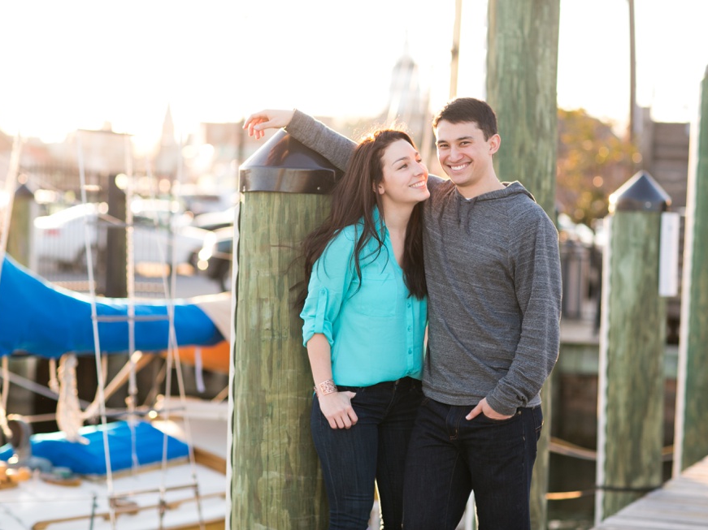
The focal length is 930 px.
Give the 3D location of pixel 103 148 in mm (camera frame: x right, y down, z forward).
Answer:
(-2366, -1106, 8777)

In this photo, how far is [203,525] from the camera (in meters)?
5.71

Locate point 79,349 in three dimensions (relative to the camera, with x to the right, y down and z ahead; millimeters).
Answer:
(-1961, 603, 6631)

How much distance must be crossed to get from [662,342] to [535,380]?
12.1 feet

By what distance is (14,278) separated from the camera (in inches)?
250

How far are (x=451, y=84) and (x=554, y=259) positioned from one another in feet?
7.26

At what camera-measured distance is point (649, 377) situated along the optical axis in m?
5.94

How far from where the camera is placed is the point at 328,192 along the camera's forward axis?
113 inches

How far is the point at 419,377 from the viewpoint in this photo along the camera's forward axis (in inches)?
113

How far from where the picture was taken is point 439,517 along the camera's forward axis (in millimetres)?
2814

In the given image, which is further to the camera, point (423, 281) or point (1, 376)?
point (1, 376)

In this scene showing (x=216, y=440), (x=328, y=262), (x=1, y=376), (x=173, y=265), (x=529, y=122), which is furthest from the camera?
(x=1, y=376)

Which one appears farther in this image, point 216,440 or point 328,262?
point 216,440

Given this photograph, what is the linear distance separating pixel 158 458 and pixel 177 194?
7.21 ft

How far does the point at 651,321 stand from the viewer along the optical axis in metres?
5.95

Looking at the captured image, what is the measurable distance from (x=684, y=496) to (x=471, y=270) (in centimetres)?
298

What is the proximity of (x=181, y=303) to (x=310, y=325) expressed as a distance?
510 centimetres

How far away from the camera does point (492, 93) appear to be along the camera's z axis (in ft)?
12.5

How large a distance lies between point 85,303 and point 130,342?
0.44 meters

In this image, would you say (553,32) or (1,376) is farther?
(1,376)

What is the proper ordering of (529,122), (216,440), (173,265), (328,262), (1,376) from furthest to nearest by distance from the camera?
(1,376), (216,440), (173,265), (529,122), (328,262)

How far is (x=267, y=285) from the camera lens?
2796 millimetres

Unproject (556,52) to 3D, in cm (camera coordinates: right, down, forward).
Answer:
(84, -88, 383)
